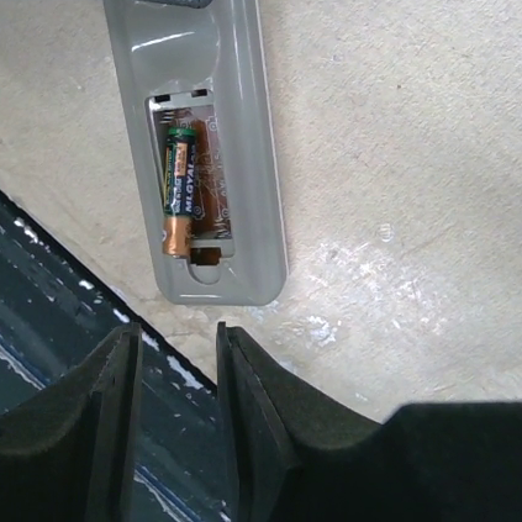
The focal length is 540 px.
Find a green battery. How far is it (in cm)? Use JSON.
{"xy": [182, 140], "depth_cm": 17.4}
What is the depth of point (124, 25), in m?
0.172
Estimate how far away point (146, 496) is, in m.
0.254
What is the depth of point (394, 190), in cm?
17.6
